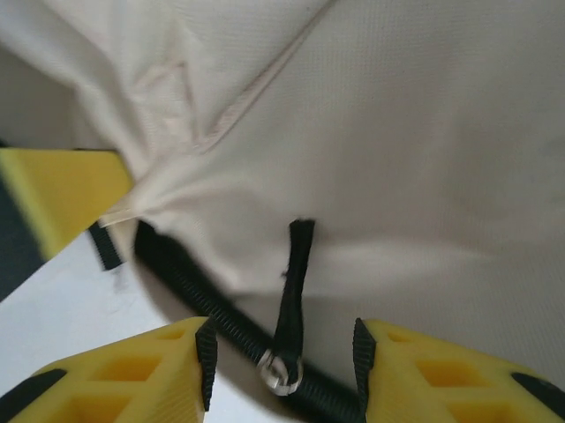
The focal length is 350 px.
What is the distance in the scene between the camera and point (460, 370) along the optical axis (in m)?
0.068

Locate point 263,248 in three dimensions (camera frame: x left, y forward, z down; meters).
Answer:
(0.007, 0.151, 0.017)

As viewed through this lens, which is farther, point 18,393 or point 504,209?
point 504,209

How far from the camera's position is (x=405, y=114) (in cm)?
12.8

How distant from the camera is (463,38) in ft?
0.386

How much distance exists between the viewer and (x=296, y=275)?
0.485ft

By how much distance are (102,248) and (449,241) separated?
0.171 m

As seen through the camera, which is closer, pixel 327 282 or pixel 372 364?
pixel 372 364

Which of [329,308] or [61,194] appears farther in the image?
[329,308]

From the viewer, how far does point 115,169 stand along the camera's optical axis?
12.7cm

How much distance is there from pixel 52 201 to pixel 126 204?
3.0 cm

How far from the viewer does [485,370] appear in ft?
0.211

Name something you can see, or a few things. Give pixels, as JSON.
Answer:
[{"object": "metal ring", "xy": [281, 373]}]

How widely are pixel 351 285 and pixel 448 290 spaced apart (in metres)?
0.039

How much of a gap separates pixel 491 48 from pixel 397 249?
0.080 m

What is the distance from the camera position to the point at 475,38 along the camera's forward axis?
0.385ft

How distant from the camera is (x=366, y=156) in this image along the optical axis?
134mm

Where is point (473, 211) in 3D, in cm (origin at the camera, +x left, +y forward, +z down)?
(-7.5, 13.2, 0.1)
